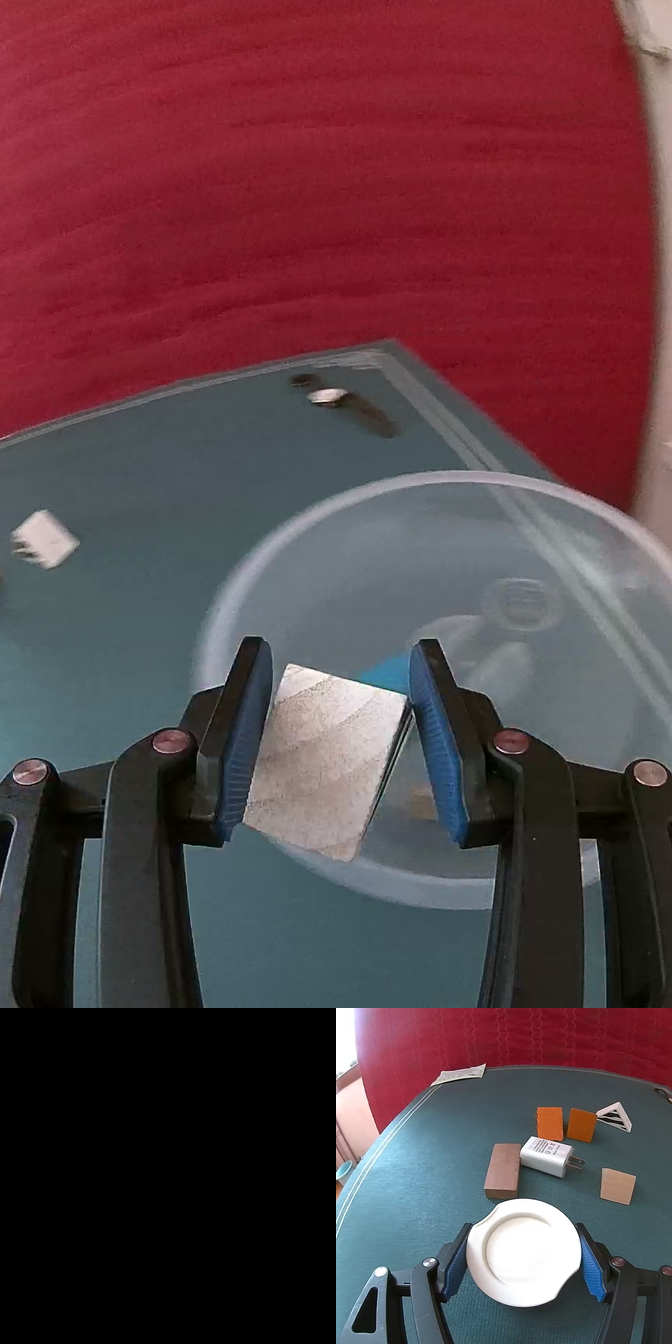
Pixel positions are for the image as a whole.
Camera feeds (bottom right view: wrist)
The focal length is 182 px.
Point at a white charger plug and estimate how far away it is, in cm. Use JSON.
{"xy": [547, 1160], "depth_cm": 15.5}
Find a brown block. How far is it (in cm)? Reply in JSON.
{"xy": [503, 1170], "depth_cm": 15.5}
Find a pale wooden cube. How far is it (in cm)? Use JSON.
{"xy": [617, 1186], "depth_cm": 14.4}
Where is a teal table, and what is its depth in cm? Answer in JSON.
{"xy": [406, 1177], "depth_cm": 17.2}
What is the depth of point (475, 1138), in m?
0.213
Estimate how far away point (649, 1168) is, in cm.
17.3
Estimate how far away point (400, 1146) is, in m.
0.213
